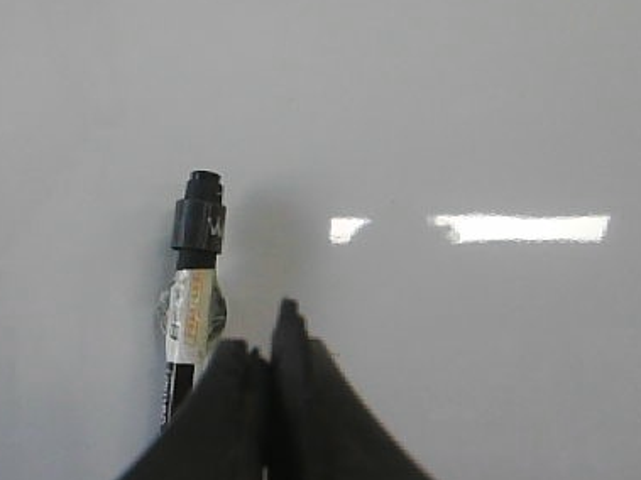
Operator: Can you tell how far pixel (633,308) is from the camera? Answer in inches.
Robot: Approximately 14.8 in.
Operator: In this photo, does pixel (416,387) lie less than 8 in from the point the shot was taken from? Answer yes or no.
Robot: No.
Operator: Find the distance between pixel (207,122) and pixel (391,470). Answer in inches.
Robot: Approximately 12.1 in.
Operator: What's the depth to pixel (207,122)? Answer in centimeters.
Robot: Approximately 37.7 cm.
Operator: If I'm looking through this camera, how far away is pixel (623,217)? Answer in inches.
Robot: Approximately 15.0 in.
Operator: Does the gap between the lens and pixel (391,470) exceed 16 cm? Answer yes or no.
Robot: No.
